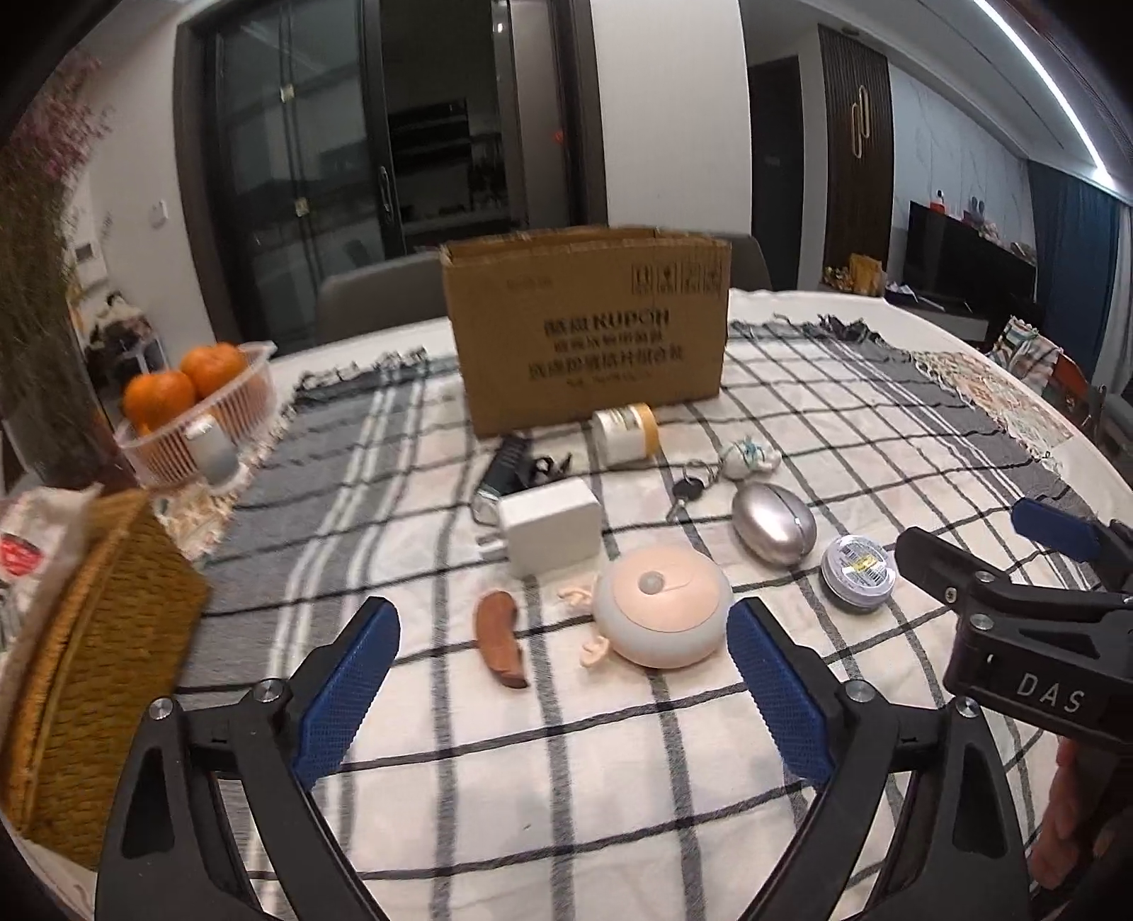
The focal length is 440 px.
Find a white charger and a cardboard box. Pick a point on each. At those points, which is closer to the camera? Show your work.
White charger: pixel (549, 526), depth ≈ 23.0 cm
Cardboard box: pixel (568, 324), depth ≈ 31.3 cm
Comparison: 23.0 < 31.3
Answer: white charger
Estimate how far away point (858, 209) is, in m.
1.957
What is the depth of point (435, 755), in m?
0.166
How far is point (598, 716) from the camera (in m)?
0.179
